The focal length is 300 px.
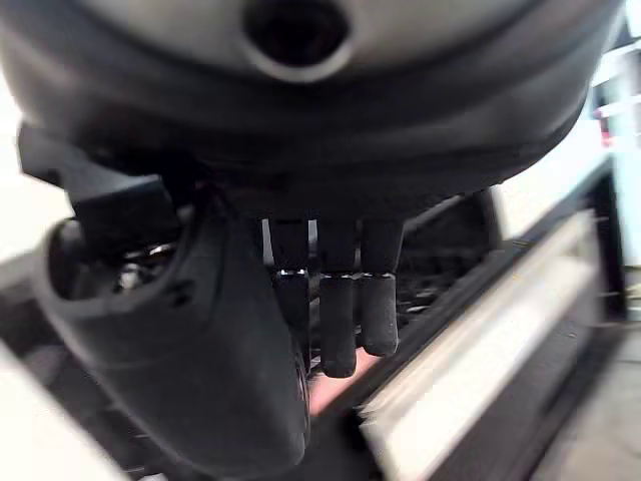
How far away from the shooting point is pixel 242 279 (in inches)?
2.39

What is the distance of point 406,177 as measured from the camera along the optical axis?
0.061 metres

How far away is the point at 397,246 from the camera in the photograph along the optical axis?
0.130 meters

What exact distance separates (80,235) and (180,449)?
49 mm

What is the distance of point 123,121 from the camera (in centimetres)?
4.6

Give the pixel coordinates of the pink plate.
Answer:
[331,394]

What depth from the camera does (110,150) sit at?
0.165ft

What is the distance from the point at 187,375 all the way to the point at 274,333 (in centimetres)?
2.2

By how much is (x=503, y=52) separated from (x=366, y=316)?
107 mm

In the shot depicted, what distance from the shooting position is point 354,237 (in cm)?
12.7

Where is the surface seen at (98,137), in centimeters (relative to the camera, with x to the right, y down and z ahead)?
(-3.6, -1.8, 4.9)

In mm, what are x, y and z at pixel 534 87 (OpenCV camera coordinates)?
(36, -27, 50)

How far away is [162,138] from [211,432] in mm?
60

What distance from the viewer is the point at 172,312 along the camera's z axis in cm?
4.8

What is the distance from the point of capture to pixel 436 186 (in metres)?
0.066

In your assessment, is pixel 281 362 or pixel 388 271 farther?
pixel 388 271

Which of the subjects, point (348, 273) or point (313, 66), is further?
point (348, 273)

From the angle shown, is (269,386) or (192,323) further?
(269,386)
